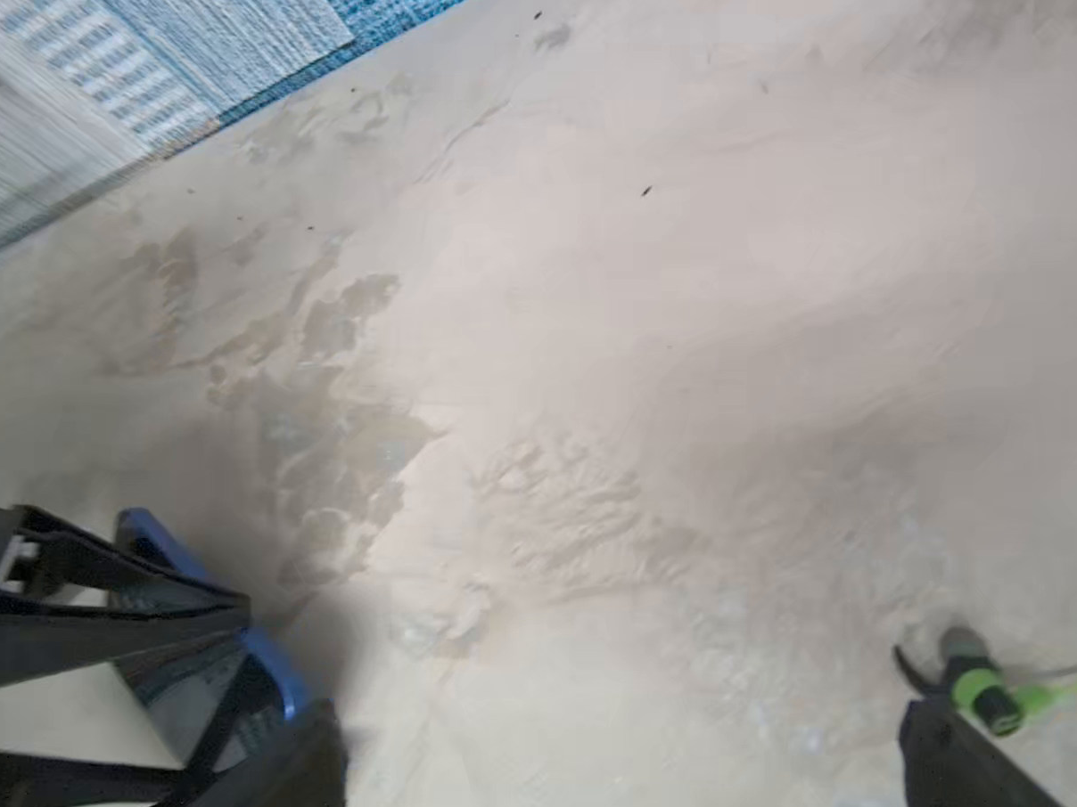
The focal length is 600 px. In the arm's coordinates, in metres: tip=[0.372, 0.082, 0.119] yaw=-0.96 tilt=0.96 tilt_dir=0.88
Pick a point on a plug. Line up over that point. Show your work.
Plug: pixel (973, 685)
Spot straight below the gripper: (749, 728)
Gap right in the picture ≈ 0.061 m
Gap up in the picture ≈ 0.011 m
Picture right, in the arm's axes = (cos(yaw), sin(yaw)) = (cos(-0.96), sin(-0.96)) = (0.574, -0.819)
Picture up, in the arm's axes = (-sin(yaw), cos(yaw)) = (0.819, 0.574)
Move = gap right × picture right + gap up × picture up = 0.061 × (0.574, -0.819) + 0.011 × (0.819, 0.574) = (0.044, -0.044) m
New position = tip + move = (0.372, 0.082) + (0.044, -0.044) = (0.416, 0.038) m
Distance to move = √(0.044² + (-0.044)²) = 0.062 m
Already lined up (within 0.02 m)? 0.062 ≥ 0.02, so no
